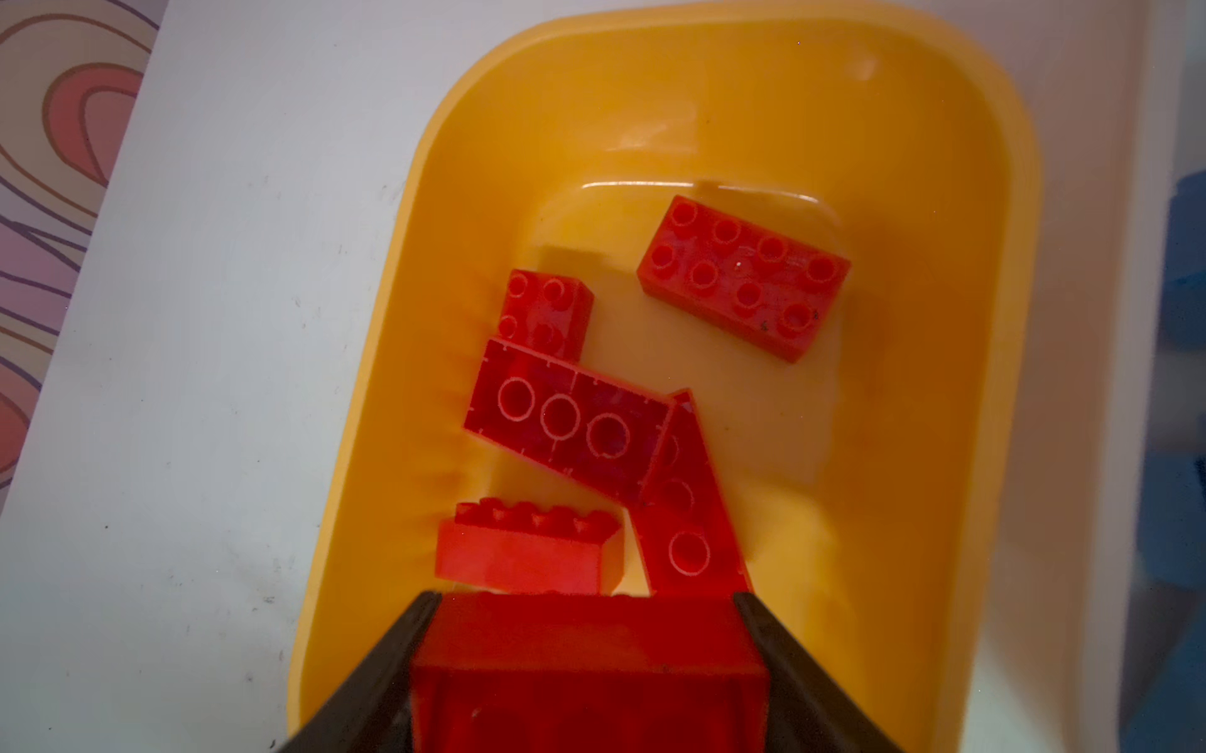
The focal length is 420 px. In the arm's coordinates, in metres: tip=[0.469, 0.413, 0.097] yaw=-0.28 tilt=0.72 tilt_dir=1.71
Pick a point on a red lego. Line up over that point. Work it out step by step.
Red lego: at (747, 278)
Where the gripper would land: (574, 614)
Error right in the image ~ 0.044 m
Error up in the image ~ 0.088 m
Image right, in the arm's axes = (cos(yaw), sin(yaw)) = (cos(-0.28), sin(-0.28)) = (0.961, -0.276)
Image up, in the arm's axes = (-sin(yaw), cos(yaw)) = (0.276, 0.961)
Move = error right * image right + error up * image up = 0.044 * (0.961, -0.276) + 0.088 * (0.276, 0.961) = (0.067, 0.072) m
New position = tip + move = (0.469, 0.413) + (0.067, 0.072) = (0.536, 0.485) m
Distance to move = sqrt(0.067**2 + 0.072**2) = 0.098 m
Lined up before the move (within 0.02 m)? 0.098 >= 0.02, so no
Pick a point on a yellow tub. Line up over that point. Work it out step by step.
Yellow tub: at (835, 121)
Where the gripper would land: (574, 614)
Error right in the image ~ 0.070 m
Error up in the image ~ 0.124 m
Image right, in the arm's axes = (cos(yaw), sin(yaw)) = (cos(-0.28), sin(-0.28)) = (0.961, -0.276)
Image up, in the arm's axes = (-sin(yaw), cos(yaw)) = (0.276, 0.961)
Move = error right * image right + error up * image up = 0.070 * (0.961, -0.276) + 0.124 * (0.276, 0.961) = (0.101, 0.100) m
New position = tip + move = (0.469, 0.413) + (0.101, 0.100) = (0.570, 0.513) m
Distance to move = sqrt(0.101**2 + 0.100**2) = 0.142 m
Lined up before the move (within 0.02 m)? 0.142 >= 0.02, so no
